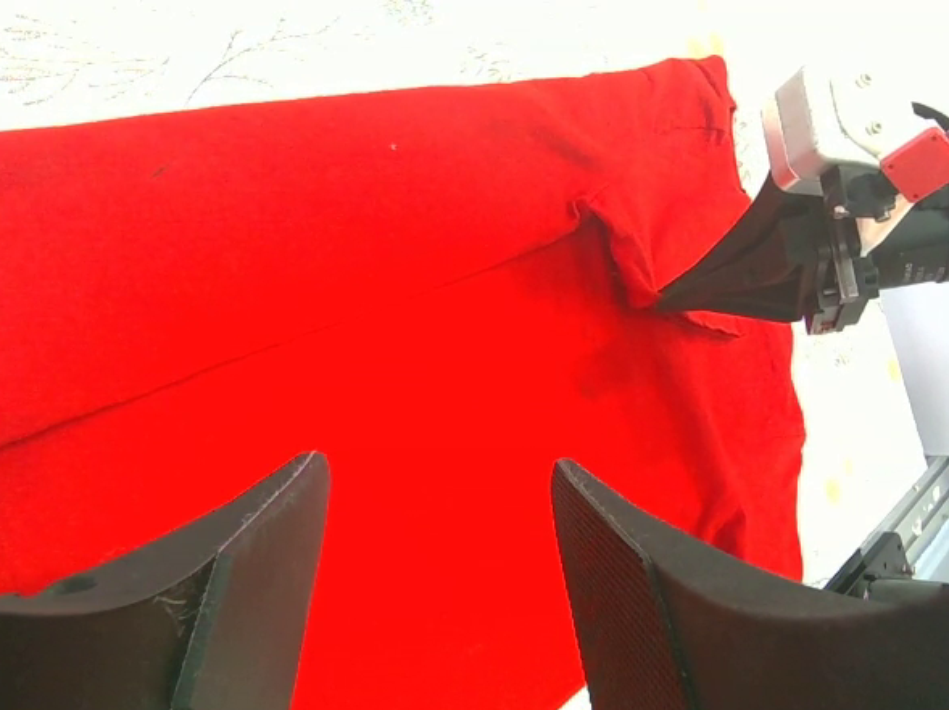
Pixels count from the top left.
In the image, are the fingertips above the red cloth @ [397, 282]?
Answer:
no
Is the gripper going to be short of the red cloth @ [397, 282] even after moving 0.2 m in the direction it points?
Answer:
no
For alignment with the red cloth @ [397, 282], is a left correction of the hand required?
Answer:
yes
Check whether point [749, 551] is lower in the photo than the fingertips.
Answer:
yes
